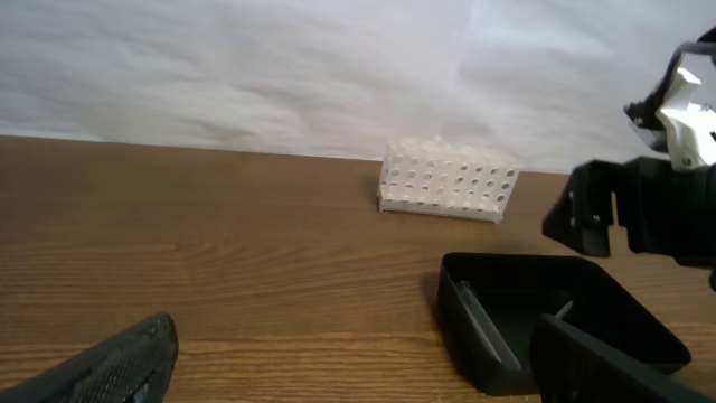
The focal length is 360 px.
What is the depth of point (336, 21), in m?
0.538
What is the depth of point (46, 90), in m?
0.537
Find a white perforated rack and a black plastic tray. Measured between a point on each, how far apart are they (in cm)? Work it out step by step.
White perforated rack: at (443, 179), depth ~ 48.8 cm
Black plastic tray: at (500, 289), depth ~ 38.8 cm
Offset in the image plane ~ 12.9 cm
Depth offset = 48.8 - 38.8 = 10.0 cm
Distance = sqrt(offset in the image plane**2 + depth offset**2) = sqrt(12.9**2 + 10.0**2) = 16.3 cm
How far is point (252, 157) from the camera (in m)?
0.608
